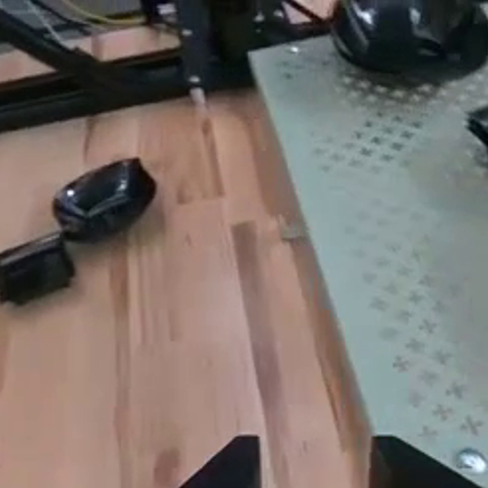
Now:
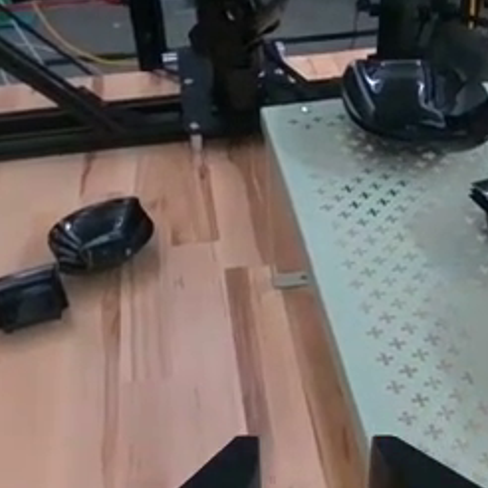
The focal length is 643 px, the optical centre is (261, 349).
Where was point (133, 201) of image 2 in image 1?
[134, 162]
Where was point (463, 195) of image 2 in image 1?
[461, 127]
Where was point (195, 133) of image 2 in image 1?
[195, 87]
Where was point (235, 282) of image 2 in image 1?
[242, 237]
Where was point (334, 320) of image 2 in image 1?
[326, 268]
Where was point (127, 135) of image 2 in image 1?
[128, 95]
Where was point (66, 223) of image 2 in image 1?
[69, 190]
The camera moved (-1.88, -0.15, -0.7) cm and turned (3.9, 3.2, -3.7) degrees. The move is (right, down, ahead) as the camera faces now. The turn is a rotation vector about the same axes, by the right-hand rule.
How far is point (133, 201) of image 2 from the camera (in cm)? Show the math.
In image 1: (134, 162)
Lens distortion: small
Without the rotation = (134, 162) rotated by (-3.9, -3.2, 3.7) degrees = (110, 198)
Shift in x = 110 - 133 = -23 px
Pixels from centre = 110 - 261 = -151 px
Depth = (focal length * move right - pixels from centre * move ahead) / shift = (643 * (-1.88) - (-151) * (-0.7)) / (-23) = (-1208.84 - 105.7) / (-23) = -1314.54 / (-23) = 57.2 cm
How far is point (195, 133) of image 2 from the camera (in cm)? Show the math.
In image 1: (195, 87)
Lens distortion: small
Without the rotation = (195, 87) rotated by (-3.9, -3.2, 3.7) degrees = (176, 130)
Shift in x = 176 - 195 = -19 px
Pixels from centre = 176 - 261 = -85 px
Depth = (focal length * move right - pixels from centre * move ahead) / shift = (643 * (-1.88) - (-85) * (-0.7)) / (-19) = (-1208.84 - 59.5) / (-19) = -1268.34 / (-19) = 66.8 cm
